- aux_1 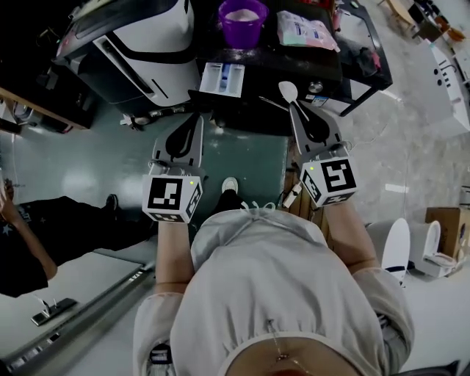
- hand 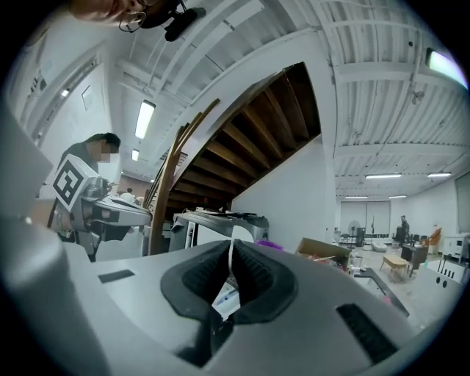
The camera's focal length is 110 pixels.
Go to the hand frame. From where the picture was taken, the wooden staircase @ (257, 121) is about 1.15m away.
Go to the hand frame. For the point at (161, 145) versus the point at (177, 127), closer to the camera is the point at (177, 127).
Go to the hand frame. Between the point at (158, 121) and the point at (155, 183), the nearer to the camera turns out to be the point at (158, 121).
